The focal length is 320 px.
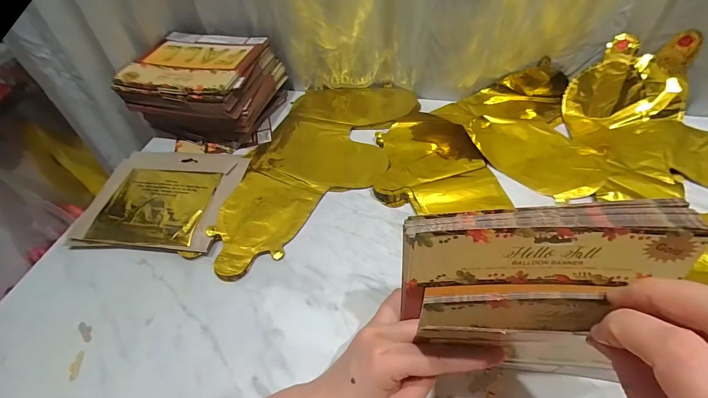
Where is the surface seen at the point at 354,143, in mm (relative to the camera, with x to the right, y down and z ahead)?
(0, -89, 514)

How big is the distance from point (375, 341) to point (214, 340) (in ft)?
0.64

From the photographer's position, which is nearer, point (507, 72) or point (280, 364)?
point (280, 364)

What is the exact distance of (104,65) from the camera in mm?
489

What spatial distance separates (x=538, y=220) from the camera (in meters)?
0.22

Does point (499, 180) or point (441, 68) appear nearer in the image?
point (499, 180)

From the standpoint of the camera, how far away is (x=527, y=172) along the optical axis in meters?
0.46

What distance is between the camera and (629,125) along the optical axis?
495 mm

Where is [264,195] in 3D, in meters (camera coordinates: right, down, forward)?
(-0.126, -0.005, 0.450)

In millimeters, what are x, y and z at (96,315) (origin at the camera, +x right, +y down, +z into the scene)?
(-301, 136, 376)

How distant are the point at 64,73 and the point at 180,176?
268 millimetres

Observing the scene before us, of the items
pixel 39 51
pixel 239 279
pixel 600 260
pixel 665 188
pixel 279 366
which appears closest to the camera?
pixel 600 260

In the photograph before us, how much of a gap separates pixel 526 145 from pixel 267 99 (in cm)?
42.1

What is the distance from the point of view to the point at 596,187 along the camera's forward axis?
41.7cm

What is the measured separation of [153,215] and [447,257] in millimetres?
386

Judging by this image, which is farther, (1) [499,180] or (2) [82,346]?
(1) [499,180]

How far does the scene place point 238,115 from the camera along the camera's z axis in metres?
0.48

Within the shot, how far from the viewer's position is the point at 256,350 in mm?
330

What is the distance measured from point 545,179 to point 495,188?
75mm

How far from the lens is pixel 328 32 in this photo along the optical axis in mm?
528

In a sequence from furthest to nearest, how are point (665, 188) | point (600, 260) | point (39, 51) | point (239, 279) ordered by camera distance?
point (39, 51)
point (665, 188)
point (239, 279)
point (600, 260)

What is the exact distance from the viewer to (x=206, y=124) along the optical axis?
0.49 meters

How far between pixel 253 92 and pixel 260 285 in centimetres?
30.3
